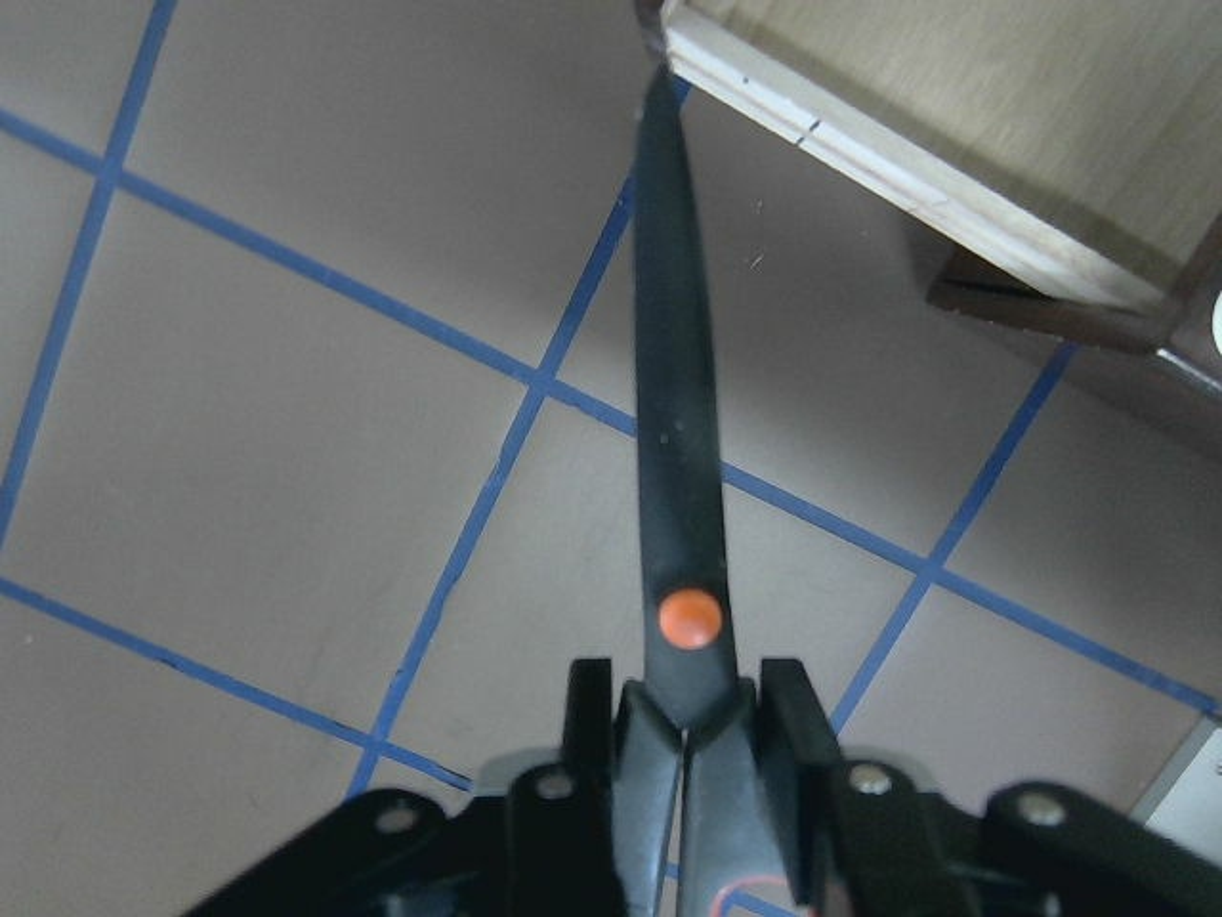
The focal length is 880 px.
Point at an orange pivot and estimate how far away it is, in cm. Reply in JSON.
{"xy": [690, 612], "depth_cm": 14.0}
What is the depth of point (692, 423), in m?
0.134
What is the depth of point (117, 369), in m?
0.462
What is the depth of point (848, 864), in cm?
9.2
